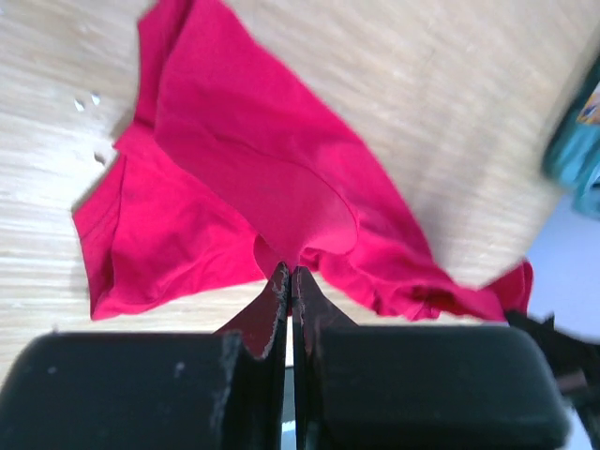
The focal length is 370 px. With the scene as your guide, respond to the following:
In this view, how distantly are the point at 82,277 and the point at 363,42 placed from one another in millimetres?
311

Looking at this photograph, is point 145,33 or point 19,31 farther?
point 145,33

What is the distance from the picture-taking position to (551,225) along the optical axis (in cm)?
71.5

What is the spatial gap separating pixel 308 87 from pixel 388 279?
229mm

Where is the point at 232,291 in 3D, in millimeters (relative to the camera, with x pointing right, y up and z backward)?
(-71, -66, -380)

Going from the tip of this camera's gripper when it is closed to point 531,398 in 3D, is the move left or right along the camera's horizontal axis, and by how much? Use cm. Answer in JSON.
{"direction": "right", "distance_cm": 2.3}

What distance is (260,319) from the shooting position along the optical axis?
91mm

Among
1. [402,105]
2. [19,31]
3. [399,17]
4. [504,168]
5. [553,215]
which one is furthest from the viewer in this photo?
[553,215]

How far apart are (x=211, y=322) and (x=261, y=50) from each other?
0.27m

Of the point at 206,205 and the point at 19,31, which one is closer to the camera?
the point at 19,31

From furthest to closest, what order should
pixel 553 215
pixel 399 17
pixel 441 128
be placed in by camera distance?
pixel 553 215, pixel 441 128, pixel 399 17

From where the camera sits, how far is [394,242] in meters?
0.41

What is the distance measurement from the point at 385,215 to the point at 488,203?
24.8 cm

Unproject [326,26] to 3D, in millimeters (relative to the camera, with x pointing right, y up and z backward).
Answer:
(21, 166, -302)

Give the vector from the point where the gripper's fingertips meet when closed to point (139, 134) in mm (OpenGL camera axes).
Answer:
(-113, 85, -113)

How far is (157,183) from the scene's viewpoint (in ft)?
0.95

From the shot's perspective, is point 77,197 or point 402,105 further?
point 402,105

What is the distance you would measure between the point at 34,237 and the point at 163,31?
0.566ft

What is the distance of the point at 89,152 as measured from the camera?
256 millimetres

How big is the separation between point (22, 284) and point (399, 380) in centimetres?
32.7

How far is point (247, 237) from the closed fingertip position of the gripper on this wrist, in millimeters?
206

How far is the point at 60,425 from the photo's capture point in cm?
2.9

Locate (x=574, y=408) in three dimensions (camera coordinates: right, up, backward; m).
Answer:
(0.241, -0.160, -0.321)

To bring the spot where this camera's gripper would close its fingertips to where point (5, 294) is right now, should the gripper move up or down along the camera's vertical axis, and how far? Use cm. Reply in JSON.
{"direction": "down", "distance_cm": 3.2}

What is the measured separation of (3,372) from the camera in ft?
0.97

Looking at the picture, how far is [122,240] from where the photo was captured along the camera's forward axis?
0.958 feet

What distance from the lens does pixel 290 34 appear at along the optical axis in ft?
0.95
